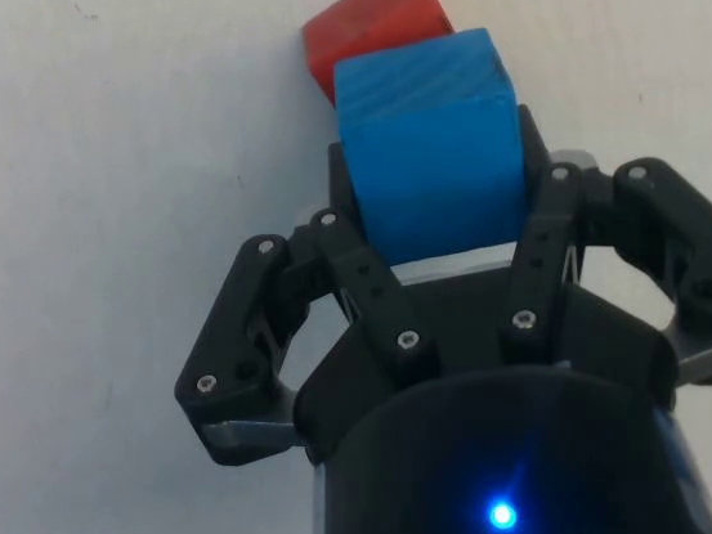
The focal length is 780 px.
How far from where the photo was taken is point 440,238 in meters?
0.210

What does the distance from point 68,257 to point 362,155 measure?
0.211 metres

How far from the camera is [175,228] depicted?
1.164 ft

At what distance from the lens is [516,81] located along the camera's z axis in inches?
13.06

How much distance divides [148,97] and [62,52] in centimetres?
3.6

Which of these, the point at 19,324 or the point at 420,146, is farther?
the point at 19,324

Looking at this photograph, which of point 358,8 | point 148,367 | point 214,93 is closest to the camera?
point 358,8

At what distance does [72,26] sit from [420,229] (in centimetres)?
17.8

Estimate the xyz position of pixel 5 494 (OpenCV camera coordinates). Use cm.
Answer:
(-19.6, 12.7, 43.8)

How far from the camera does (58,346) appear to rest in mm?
385

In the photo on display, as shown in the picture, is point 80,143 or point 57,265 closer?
point 80,143

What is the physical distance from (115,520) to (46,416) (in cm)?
8.7

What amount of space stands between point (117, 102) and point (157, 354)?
0.133 meters

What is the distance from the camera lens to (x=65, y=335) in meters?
0.382

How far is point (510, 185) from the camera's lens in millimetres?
200

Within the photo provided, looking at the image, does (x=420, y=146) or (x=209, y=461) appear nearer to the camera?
(x=420, y=146)

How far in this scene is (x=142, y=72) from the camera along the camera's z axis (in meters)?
0.315

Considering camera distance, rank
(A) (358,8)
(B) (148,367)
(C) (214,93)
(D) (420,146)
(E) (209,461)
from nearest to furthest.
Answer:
(D) (420,146)
(A) (358,8)
(C) (214,93)
(B) (148,367)
(E) (209,461)

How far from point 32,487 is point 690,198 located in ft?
1.280

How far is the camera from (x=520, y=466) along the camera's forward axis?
0.109m

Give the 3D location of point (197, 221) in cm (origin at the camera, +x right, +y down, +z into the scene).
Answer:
(-7.2, -2.0, 35.4)

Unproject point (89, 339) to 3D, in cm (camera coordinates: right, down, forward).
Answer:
(-13.1, 3.5, 38.4)

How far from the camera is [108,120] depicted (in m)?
0.324
